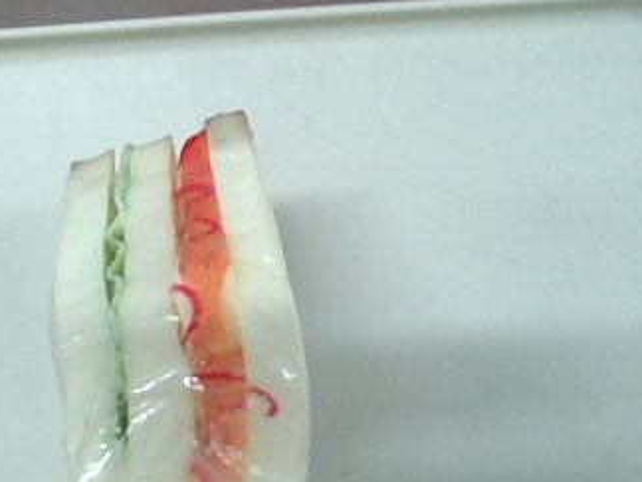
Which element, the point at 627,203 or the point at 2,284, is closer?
the point at 2,284

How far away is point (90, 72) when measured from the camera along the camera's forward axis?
11.19 inches

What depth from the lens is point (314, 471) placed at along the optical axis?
29.7cm

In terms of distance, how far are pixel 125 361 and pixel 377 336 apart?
16.8 cm

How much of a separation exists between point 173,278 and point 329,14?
16.5 cm

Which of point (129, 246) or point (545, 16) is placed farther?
point (545, 16)

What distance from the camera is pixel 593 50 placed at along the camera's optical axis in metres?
0.301

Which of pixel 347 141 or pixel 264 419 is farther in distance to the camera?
pixel 347 141

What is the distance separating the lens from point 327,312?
0.295 m

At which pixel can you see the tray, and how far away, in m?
[518,233], 0.301 m

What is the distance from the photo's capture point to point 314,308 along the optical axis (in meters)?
0.295

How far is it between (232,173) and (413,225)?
139 mm

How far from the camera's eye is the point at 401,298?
298mm

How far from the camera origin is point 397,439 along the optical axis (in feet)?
0.984

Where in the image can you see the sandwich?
[185,371]

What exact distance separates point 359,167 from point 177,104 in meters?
0.072

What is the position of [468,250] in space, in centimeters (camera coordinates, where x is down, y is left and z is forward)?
(0.4, -5.5, 30.0)

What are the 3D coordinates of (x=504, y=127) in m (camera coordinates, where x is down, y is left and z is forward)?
(-0.041, -0.067, 0.299)

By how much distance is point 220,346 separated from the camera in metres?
0.144
